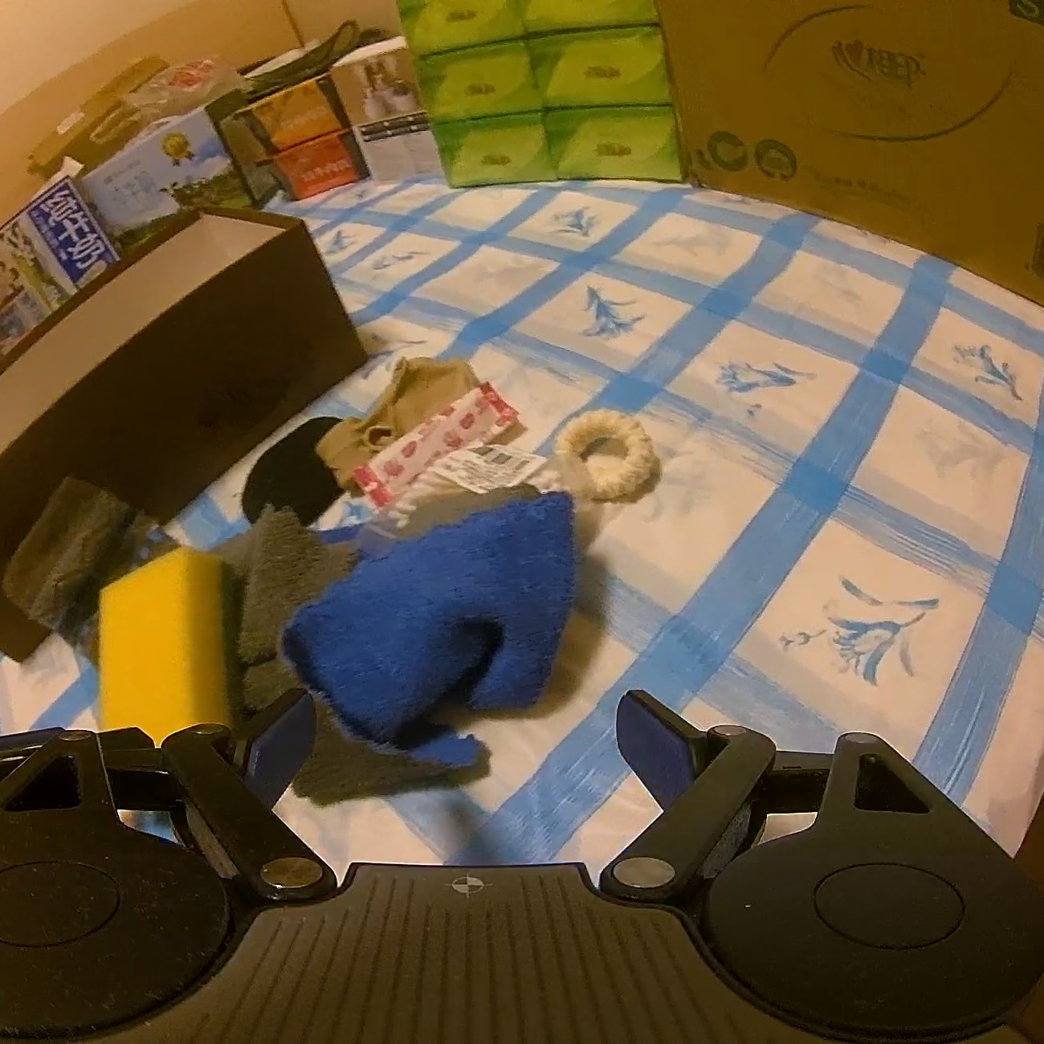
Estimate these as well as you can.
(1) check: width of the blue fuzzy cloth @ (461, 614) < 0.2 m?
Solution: yes
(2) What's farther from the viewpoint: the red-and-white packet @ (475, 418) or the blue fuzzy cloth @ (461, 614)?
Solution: Of the red-and-white packet @ (475, 418) and the blue fuzzy cloth @ (461, 614), the more distant from the viewpoint is the red-and-white packet.
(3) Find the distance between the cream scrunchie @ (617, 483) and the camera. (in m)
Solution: The depth of the cream scrunchie @ (617, 483) is 0.27 m.
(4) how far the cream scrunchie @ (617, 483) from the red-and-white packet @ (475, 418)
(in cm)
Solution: The distance separating the cream scrunchie @ (617, 483) and the red-and-white packet @ (475, 418) is roughly 9 cm.
